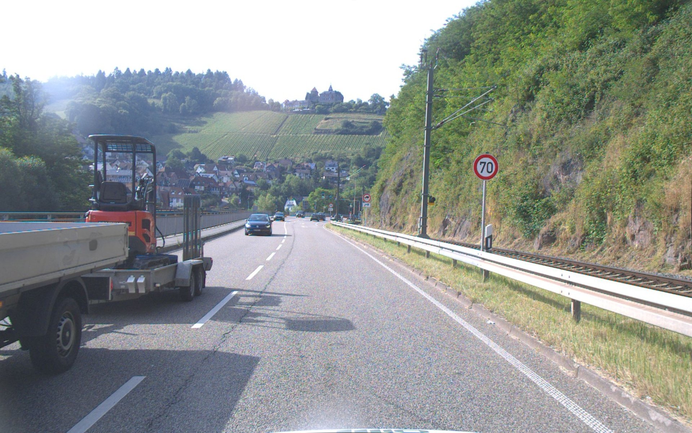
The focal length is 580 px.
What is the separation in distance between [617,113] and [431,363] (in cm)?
2579

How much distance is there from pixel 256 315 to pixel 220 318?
1.83 feet

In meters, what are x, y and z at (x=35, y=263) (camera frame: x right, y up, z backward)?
(-2.63, -0.40, -4.83)

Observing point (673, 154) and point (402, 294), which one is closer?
point (402, 294)

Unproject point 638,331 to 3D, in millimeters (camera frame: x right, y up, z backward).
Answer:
(3025, -1193, -6133)

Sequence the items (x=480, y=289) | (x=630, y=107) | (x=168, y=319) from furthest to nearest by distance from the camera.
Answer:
(x=630, y=107)
(x=480, y=289)
(x=168, y=319)

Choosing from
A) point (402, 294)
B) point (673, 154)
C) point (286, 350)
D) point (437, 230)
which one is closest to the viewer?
point (286, 350)

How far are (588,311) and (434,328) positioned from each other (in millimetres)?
2407

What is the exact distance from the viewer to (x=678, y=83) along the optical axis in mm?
23601

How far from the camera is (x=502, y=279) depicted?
10538mm

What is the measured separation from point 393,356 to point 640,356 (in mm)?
2497

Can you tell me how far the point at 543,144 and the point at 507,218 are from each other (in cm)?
474

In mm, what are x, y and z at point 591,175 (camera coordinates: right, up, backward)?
(11328, 1691, -27424)

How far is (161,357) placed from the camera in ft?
20.5

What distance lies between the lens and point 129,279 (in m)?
7.67

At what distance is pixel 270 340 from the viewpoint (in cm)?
709

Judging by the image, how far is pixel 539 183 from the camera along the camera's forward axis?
3327 cm

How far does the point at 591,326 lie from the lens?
6.59 m

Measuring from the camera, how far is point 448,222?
49.6m

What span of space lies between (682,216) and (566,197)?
407 inches

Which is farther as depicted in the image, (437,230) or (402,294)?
(437,230)

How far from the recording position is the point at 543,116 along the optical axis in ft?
118
